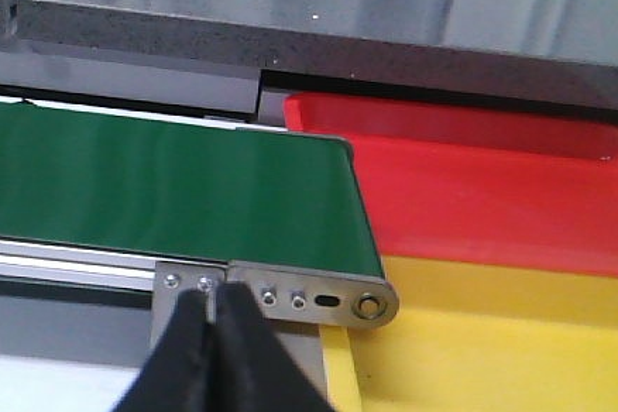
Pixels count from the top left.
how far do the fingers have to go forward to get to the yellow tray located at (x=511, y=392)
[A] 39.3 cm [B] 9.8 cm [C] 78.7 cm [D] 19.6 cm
D

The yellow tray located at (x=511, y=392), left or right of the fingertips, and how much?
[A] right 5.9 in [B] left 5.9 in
A

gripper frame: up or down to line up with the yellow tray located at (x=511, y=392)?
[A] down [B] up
A

